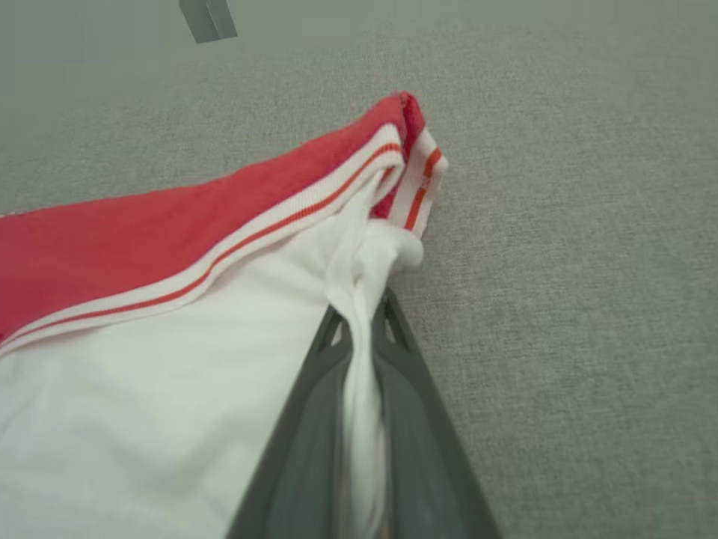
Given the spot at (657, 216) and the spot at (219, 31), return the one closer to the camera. spot at (657, 216)
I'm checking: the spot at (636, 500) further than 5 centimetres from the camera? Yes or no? yes
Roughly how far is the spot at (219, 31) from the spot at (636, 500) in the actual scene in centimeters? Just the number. 73.4
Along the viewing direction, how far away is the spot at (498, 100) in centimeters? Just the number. 20.8
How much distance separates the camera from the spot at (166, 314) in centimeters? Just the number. 14.3
